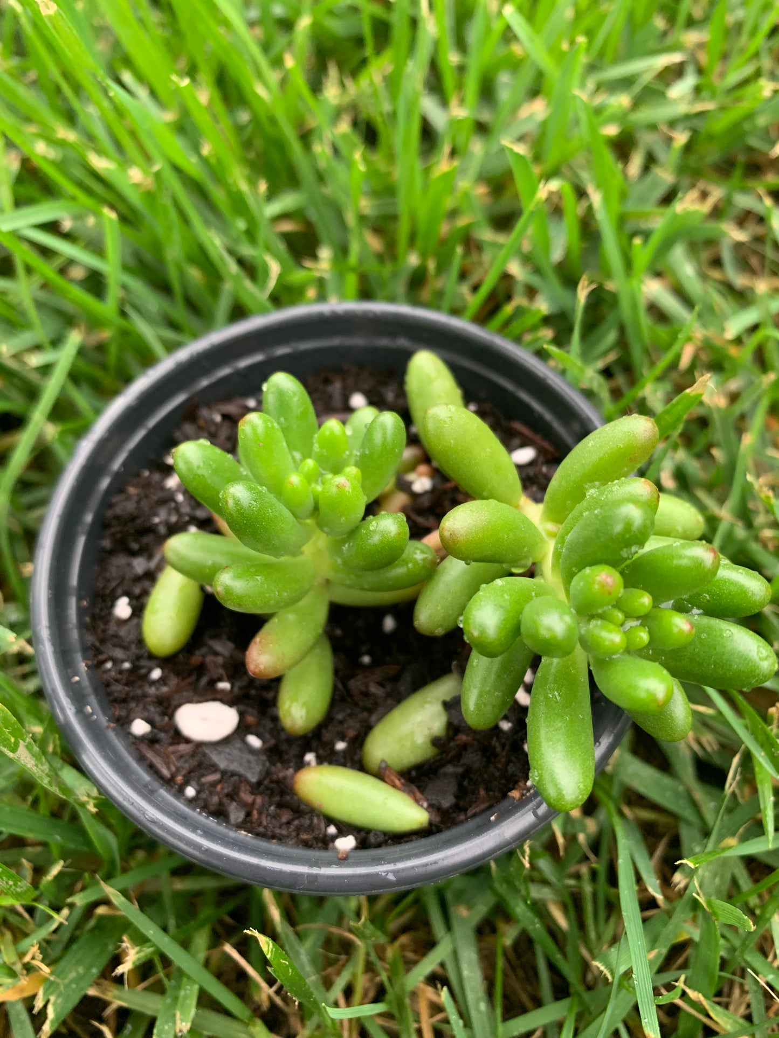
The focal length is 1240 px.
What depth does the camera see the plump succulent leaf at 561,733 at?
about 18.0 cm
What depth does the camera see the pot rim at 172,809 at?
about 20.0 cm
What depth does the camera see the jelly bean succulent at 289,540 at?
about 19.0 cm
What depth does the camera see the white perlite pebble at 206,720 at?
about 21.2 cm
What depth does the camera see the black plastic pot at 144,444 at?
about 23.1 cm
